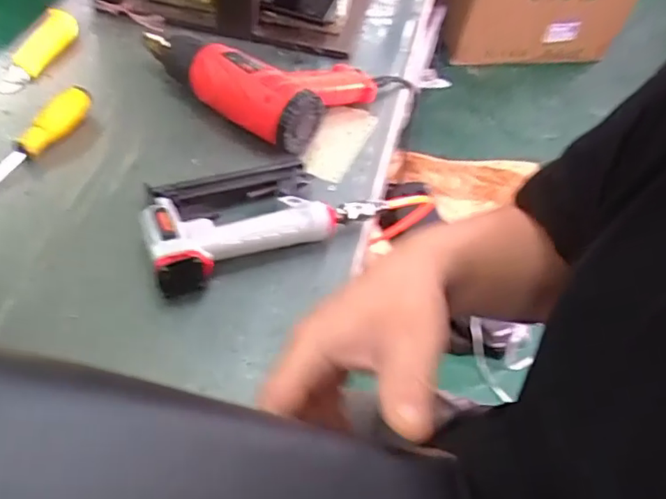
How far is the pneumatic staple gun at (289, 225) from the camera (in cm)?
55.8
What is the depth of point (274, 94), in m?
0.642
